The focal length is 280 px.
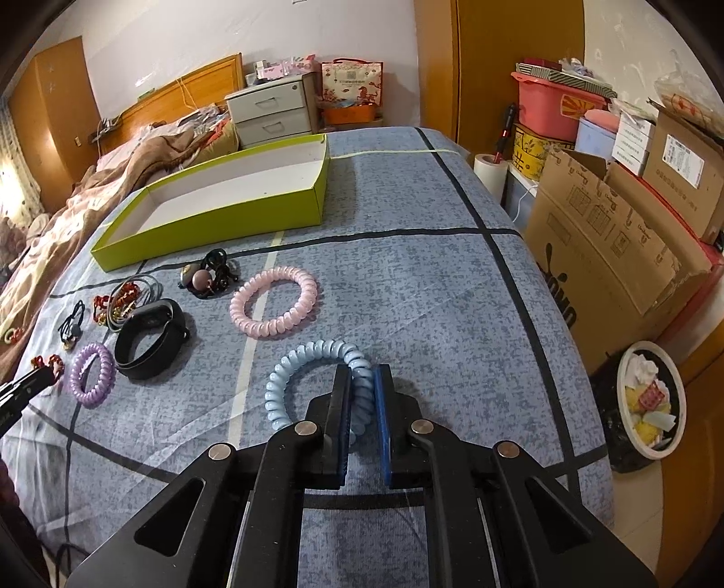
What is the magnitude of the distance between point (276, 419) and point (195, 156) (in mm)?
1214

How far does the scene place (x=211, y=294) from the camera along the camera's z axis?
175 millimetres

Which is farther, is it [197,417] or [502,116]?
[502,116]

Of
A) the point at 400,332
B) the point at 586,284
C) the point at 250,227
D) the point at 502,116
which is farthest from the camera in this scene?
the point at 502,116

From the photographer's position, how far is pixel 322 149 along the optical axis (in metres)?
0.291

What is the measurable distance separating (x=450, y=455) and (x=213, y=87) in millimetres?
1978

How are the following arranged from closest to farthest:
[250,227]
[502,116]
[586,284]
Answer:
[250,227]
[586,284]
[502,116]

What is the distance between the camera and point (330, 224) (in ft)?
0.685

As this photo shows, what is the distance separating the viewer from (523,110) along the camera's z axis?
668 millimetres

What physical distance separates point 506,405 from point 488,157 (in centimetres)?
107.8

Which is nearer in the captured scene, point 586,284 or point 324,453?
point 324,453

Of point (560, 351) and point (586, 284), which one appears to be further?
point (586, 284)

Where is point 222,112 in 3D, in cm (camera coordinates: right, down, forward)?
(-82.8, -115.9, 123.3)

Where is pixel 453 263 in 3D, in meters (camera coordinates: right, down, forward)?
(0.059, -0.026, 0.169)

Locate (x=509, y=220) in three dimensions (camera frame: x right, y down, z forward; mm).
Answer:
(121, -68, 197)

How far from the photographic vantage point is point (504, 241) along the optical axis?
0.179 meters

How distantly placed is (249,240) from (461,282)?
163 mm

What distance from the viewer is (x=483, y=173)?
2.869ft

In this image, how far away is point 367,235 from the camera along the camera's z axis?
0.194m

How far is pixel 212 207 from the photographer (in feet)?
0.851

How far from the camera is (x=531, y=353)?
12.4 cm

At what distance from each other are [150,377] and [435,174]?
0.964 ft

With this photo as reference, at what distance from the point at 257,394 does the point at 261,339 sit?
34 millimetres
